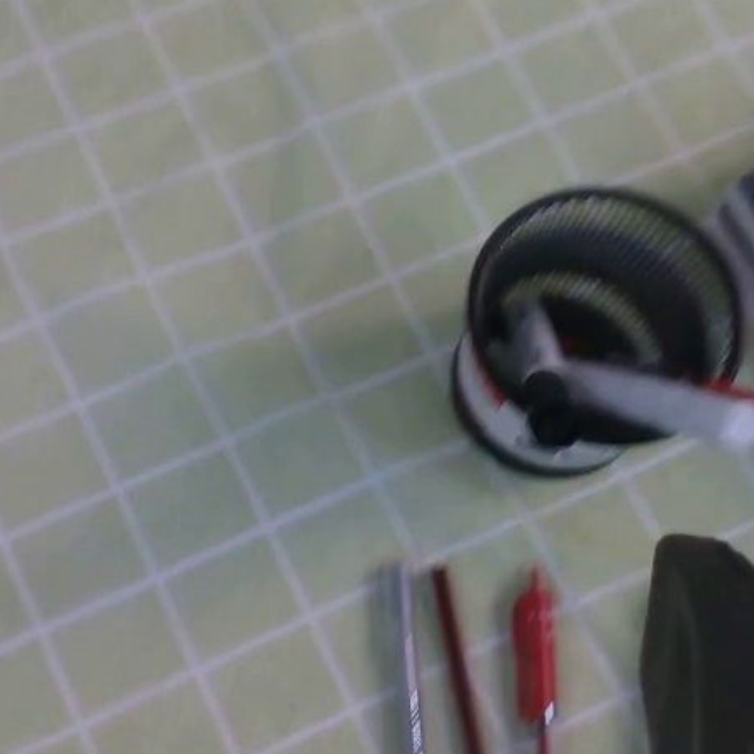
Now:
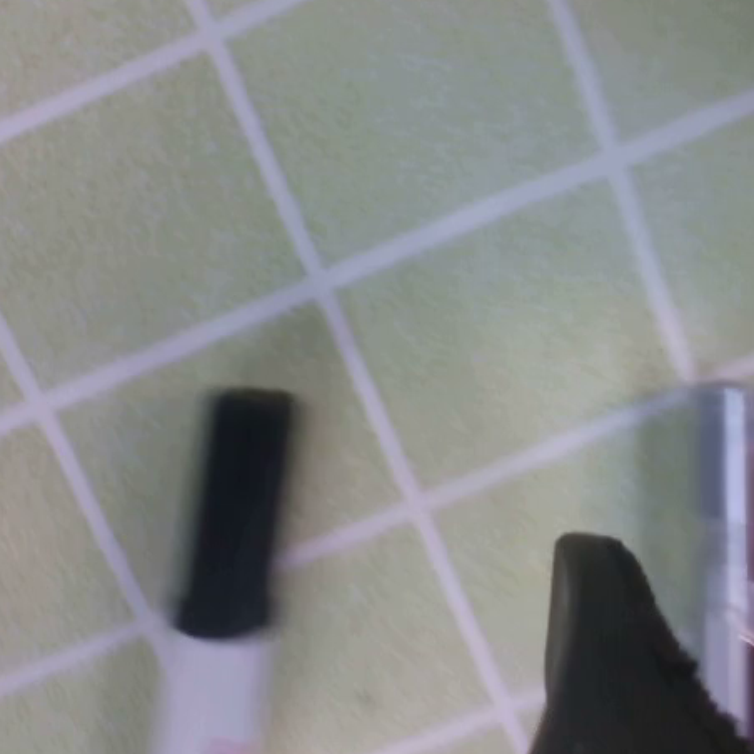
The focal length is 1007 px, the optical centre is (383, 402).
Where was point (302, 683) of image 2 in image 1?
[256, 706]
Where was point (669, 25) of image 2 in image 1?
[394, 434]
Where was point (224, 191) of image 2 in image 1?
[229, 497]
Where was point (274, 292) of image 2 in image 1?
[247, 535]
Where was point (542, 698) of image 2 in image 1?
[361, 711]
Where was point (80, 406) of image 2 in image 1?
[168, 583]
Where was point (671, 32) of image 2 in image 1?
[395, 437]
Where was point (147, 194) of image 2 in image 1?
[200, 499]
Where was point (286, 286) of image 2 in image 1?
[252, 532]
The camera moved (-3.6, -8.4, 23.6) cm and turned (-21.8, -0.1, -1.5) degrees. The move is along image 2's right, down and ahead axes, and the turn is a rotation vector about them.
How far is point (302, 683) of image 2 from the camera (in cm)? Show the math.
Match in image 1: (256, 706)
Lens distortion: small
Without the rotation = (256, 706) rotated by (21.8, 0.1, 1.5) degrees = (260, 311)
Disparity in y = 311 - 683 = -372 px
Pixels from centre = 311 - 402 = -91 px
Depth = (focal length × move down - pixels from centre × move ahead) / disparity = (1007 × (-8.4) - (-91) × 23.6) / (-372) = (-8458.8 - (-2147.6)) / (-372) = -6311.2 / (-372) = 17.0 cm
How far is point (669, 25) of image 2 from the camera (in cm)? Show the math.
Match in image 1: (394, 434)
Lens distortion: small
Without the rotation = (394, 434) rotated by (21.8, 0.1, 1.5) degrees = (401, 36)
Disparity in x = 401 - 669 = -268 px
Pixels from centre = 401 - 383 = 18 px
Depth = (focal length × move right - pixels from centre × move ahead) / disparity = (1007 × (-3.6) - 18 × 23.6) / (-268) = (-3625.2 - 424.8) / (-268) = -4050 / (-268) = 15.1 cm
